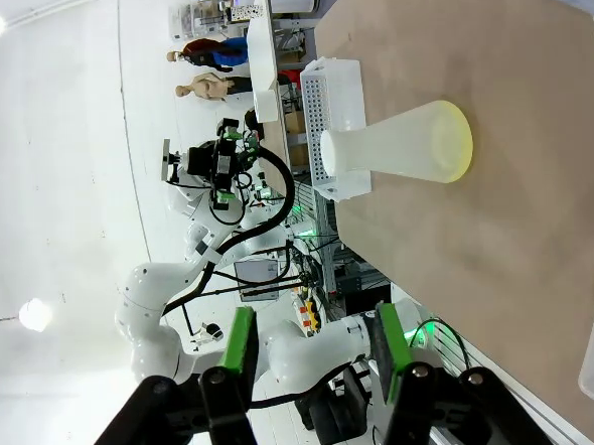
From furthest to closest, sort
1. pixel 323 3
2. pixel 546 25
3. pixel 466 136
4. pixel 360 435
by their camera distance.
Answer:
pixel 323 3 → pixel 360 435 → pixel 466 136 → pixel 546 25

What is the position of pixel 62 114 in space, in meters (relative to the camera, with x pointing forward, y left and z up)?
(3.888, 3.025, 1.406)

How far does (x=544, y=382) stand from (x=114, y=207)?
15.680 feet

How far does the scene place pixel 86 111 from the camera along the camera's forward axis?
3.960 m

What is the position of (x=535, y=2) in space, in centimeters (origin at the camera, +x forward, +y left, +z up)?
(23.8, -21.7, 20.3)

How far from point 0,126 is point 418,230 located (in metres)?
5.439

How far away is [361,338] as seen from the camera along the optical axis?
838mm

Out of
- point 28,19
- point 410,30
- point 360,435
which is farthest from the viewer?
point 28,19

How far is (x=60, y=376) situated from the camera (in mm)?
3564

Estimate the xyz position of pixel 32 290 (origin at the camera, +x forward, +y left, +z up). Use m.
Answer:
(4.176, 3.778, -0.950)

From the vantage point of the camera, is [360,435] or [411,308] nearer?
[411,308]

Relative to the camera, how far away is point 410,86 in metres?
0.500

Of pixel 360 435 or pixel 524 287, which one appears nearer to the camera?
pixel 524 287

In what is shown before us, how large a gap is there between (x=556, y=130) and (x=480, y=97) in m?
0.113

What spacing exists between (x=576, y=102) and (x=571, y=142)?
3.6cm

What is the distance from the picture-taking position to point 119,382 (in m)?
3.625

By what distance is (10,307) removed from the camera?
4110 mm

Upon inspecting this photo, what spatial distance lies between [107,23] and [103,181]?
209.4cm

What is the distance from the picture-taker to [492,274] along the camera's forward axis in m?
0.389

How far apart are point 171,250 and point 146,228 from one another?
0.440m

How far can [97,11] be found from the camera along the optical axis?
3.707m

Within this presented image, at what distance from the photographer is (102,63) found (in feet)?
12.743

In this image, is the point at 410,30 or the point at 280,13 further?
the point at 280,13
